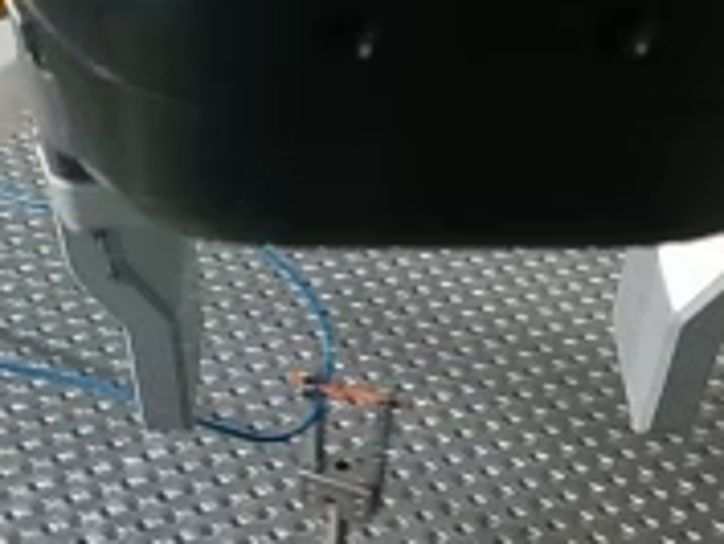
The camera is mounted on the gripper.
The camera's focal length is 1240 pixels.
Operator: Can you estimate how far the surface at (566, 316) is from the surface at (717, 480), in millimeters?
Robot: 135 millimeters
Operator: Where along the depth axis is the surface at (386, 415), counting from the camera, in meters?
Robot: 0.455 meters
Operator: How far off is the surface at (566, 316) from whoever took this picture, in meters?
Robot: 0.716 meters
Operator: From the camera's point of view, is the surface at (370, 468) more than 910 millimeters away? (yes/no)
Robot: no
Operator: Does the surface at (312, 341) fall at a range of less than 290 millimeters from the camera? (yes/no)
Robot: no
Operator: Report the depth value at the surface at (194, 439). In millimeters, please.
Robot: 626 millimeters
